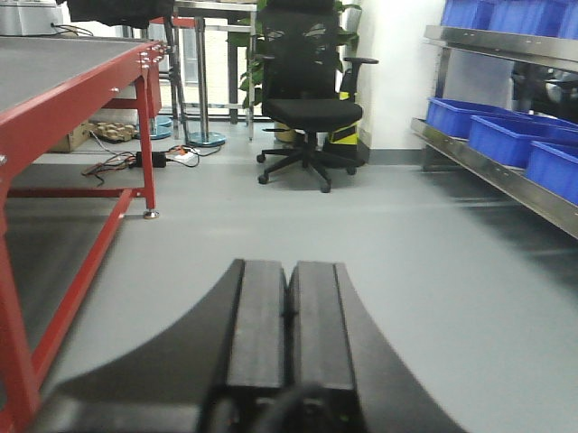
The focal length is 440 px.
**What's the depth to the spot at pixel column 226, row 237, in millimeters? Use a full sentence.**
The estimated depth of the spot at pixel column 226, row 237 from the camera is 2007 mm.

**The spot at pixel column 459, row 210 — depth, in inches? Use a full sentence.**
From the viewpoint of this photo, the spot at pixel column 459, row 210 is 93.7 in away.

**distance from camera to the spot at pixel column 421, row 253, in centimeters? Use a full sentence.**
Along the camera's viewing axis, the spot at pixel column 421, row 253 is 194.1 cm out.

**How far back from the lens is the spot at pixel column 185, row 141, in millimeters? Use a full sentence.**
The camera is separated from the spot at pixel column 185, row 141 by 3212 mm.

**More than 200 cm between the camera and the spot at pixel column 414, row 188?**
Yes.

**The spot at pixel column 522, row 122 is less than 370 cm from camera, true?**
Yes.

